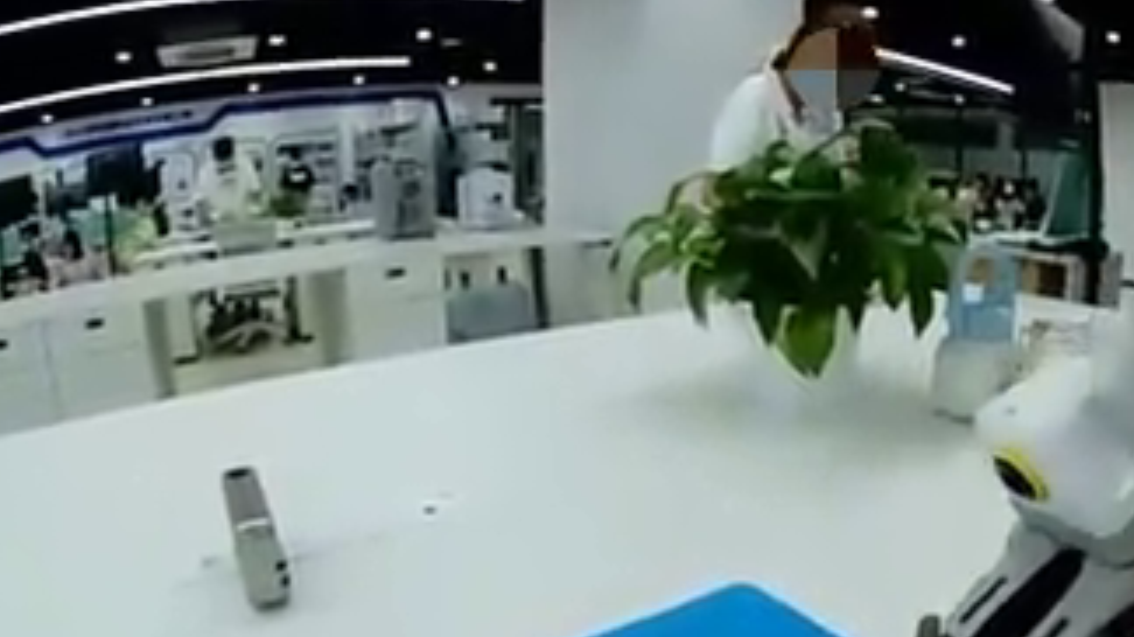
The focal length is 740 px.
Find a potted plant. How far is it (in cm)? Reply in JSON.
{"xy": [799, 236], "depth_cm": 71.3}
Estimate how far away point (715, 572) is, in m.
0.516
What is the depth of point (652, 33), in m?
2.881
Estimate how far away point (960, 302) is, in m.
0.777
